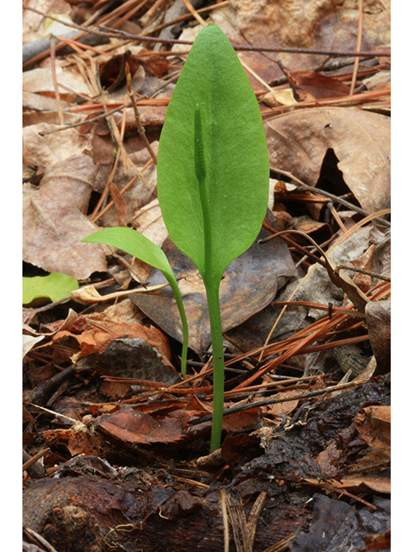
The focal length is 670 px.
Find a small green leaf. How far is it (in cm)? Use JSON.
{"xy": [147, 257], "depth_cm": 21.2}
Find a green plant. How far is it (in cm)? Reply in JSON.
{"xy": [211, 177], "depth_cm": 18.3}
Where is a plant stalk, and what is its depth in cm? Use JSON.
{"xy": [216, 364], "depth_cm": 18.5}
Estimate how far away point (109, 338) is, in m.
0.235
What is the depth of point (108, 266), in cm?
29.0
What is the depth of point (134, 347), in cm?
23.5
